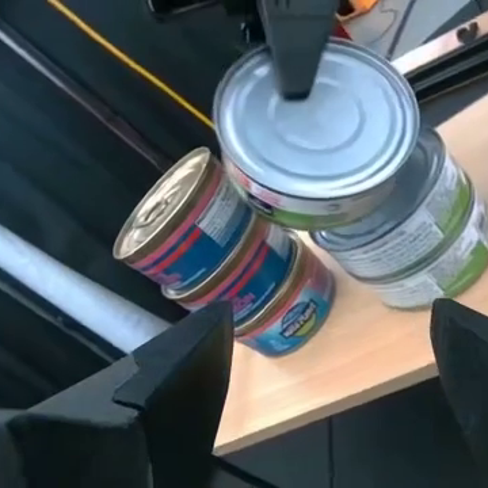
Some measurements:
Prompt: Would the top tin @ (167, 204) be cut away before the middle if you cropped the photo bit by bit from its right side? Return JSON.
Response: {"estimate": "no"}

Prompt: If someone accidentally deleted half the image and the top tin @ (167, 204) vanished, which half went, right or left? Return JSON.
Response: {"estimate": "left"}

